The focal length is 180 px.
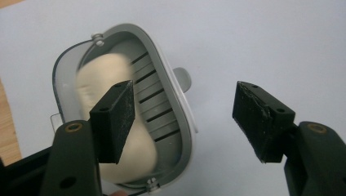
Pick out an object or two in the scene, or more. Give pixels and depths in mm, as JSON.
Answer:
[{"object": "grey container", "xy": [171, 106], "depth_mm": 141}]

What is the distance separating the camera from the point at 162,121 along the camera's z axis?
0.464 ft

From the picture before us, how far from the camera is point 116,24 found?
19.6cm

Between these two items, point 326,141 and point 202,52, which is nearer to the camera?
point 326,141

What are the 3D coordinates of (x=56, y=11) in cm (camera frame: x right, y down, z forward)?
(-13.0, -9.6, 19.6)

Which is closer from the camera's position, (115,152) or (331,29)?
(115,152)

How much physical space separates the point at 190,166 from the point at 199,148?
20 millimetres

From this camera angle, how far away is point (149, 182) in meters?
0.13

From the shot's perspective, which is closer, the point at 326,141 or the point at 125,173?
the point at 326,141

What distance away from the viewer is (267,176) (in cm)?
17.1

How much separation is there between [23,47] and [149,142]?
17.2 cm

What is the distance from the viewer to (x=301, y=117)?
7.30 inches

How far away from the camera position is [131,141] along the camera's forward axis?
108 mm

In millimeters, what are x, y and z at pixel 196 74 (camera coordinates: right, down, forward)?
(25, -25, 189)

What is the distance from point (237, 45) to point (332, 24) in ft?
0.40

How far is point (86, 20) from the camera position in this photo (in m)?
0.20

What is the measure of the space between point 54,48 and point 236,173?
225 mm

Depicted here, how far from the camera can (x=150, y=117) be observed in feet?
0.47
